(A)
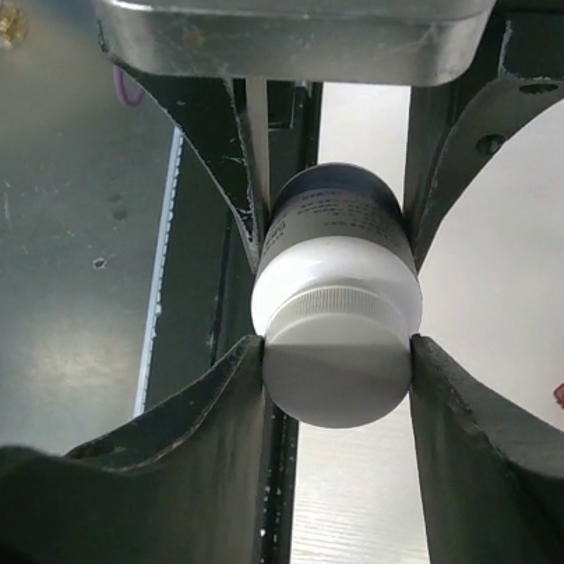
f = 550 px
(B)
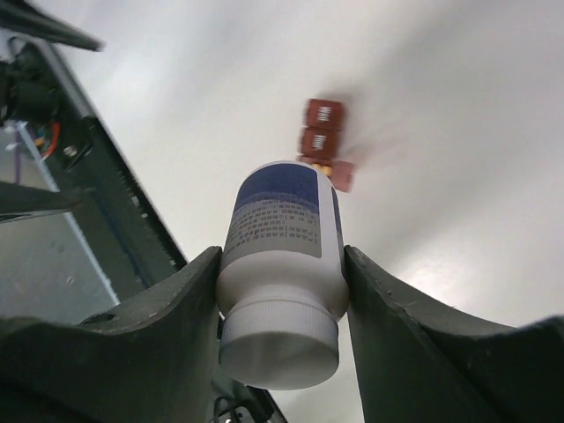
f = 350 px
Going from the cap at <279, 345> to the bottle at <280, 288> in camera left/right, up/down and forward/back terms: 0.000 m to the right, 0.016 m up and 0.006 m forward.
